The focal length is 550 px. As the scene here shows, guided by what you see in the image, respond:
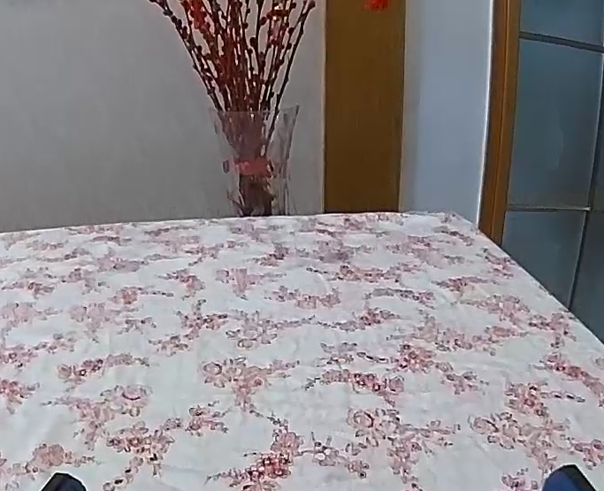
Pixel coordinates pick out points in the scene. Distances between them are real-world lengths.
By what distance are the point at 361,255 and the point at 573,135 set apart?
3.946 ft

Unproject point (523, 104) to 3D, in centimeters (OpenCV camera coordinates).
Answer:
(62.1, -41.6, 143.4)

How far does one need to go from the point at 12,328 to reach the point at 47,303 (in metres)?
0.054

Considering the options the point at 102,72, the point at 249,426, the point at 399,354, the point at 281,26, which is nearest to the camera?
the point at 249,426

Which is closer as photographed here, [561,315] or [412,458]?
[412,458]

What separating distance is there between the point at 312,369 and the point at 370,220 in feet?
1.205

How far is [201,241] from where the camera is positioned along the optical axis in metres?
0.640

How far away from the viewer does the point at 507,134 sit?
3.733ft

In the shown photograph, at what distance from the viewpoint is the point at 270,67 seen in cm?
78.8

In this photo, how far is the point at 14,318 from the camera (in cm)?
45.4

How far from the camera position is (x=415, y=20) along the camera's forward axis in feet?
3.454

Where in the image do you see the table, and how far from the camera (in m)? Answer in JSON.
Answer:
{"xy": [178, 364], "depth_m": 0.386}

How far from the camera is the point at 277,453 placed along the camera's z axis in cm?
29.3

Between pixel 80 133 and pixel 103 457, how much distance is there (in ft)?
3.071

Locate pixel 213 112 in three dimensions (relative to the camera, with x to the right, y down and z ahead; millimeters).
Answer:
(-131, -199, 791)

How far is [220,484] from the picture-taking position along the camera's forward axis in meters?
0.268

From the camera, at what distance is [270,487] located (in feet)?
0.875

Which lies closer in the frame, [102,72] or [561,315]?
[561,315]
